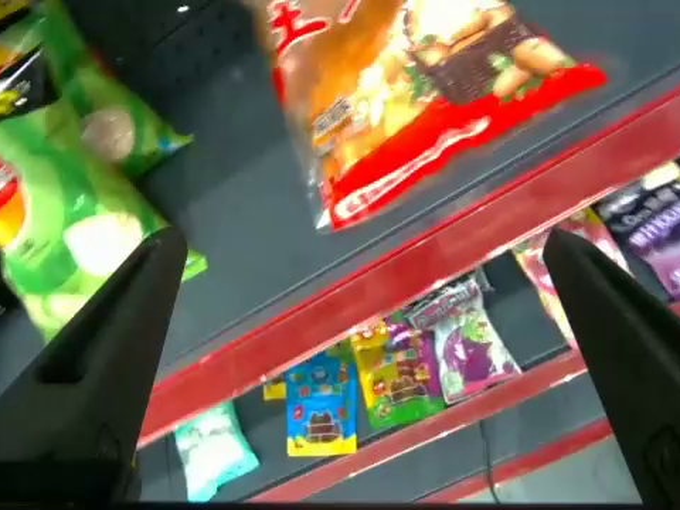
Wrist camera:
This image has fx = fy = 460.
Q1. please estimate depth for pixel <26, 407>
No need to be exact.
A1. 7 centimetres

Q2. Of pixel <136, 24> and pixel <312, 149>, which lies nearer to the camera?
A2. pixel <312, 149>

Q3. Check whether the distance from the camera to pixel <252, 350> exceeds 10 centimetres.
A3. yep

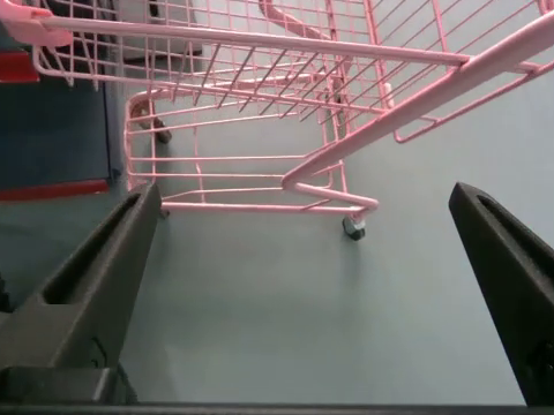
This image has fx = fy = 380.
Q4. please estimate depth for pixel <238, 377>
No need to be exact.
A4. 92 centimetres

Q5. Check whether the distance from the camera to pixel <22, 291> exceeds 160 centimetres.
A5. nope

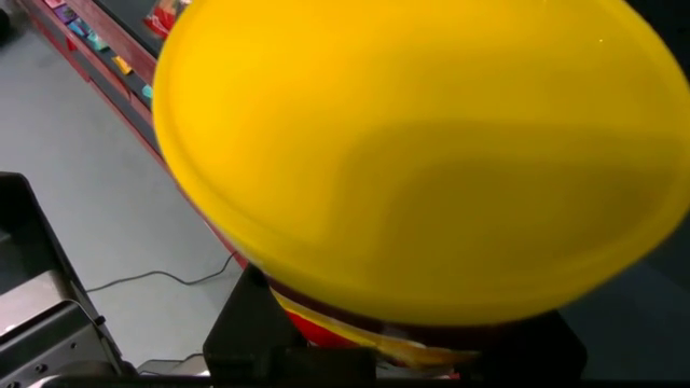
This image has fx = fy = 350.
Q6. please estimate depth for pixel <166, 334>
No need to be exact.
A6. 116 centimetres

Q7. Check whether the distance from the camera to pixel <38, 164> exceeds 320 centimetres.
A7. nope

